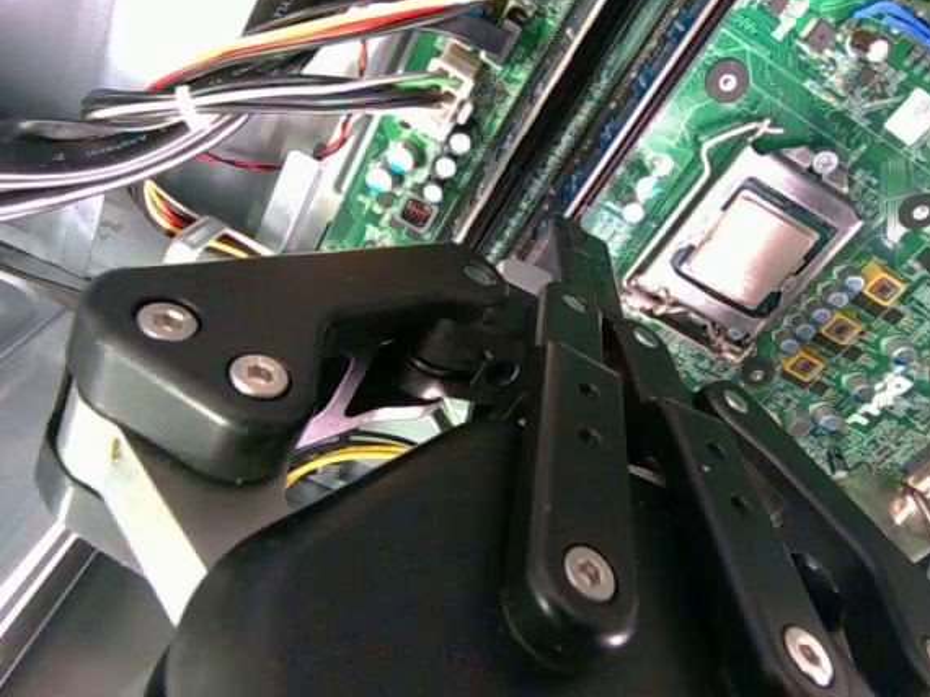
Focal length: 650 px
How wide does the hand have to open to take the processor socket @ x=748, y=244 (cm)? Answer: I'd estimate 6.6cm.
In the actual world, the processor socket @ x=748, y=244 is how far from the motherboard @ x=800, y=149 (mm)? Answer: Straight line: 31mm.
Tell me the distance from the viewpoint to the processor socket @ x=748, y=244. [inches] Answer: About 7.9in from the camera.
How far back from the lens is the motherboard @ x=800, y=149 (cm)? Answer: That's 18.6cm.
